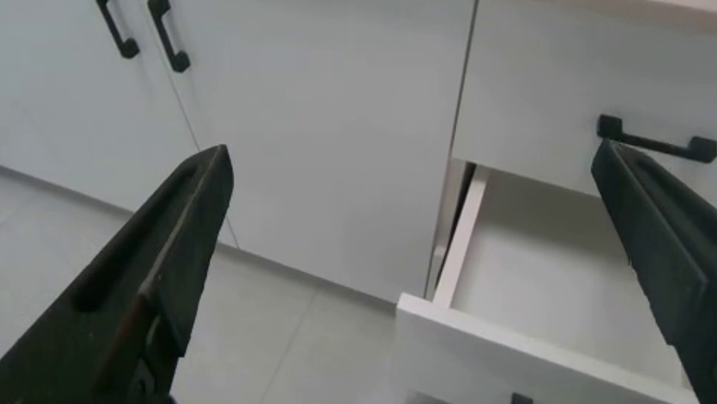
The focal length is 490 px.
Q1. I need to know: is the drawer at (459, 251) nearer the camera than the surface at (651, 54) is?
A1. no

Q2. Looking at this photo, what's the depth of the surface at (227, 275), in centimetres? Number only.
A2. 90.4

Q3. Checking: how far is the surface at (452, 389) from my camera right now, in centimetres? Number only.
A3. 49.5

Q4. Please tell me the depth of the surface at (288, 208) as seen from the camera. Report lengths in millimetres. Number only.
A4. 677

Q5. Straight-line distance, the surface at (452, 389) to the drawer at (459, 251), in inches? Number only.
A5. 6.1

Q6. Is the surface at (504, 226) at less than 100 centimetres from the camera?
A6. yes

